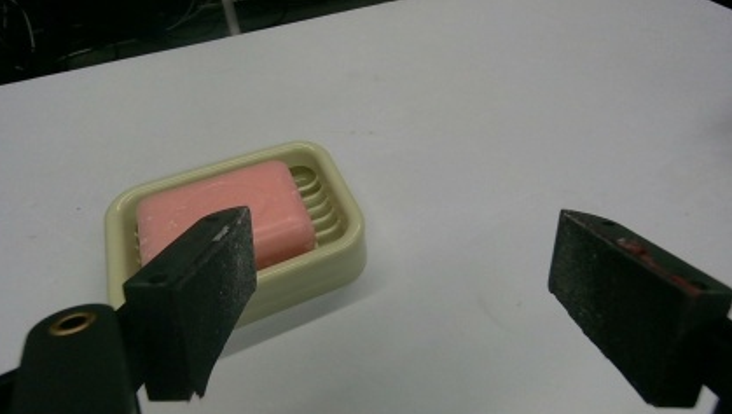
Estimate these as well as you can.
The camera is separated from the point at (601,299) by 79 mm.
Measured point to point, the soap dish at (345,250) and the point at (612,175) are 202 mm apart.
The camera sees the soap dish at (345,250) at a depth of 185 mm.
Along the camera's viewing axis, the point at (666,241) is 229 mm out.
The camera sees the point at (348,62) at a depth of 338 mm.
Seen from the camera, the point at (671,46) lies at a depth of 374 mm.
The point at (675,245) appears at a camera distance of 228 mm.
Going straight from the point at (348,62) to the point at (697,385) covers 325 mm.
